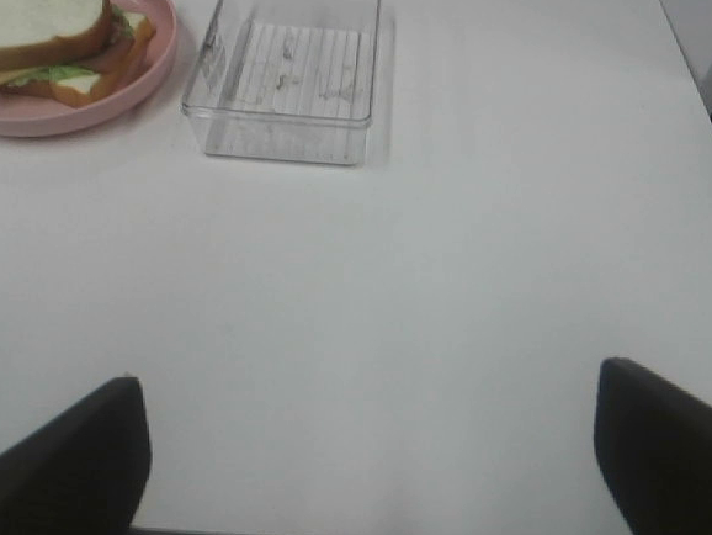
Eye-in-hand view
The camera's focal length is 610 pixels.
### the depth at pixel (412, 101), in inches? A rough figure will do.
20 inches

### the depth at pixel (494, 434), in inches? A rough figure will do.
14 inches

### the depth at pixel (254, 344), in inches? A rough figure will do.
15 inches

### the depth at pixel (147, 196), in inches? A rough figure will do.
17 inches

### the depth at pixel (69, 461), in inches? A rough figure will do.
4 inches

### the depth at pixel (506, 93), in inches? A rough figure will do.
20 inches

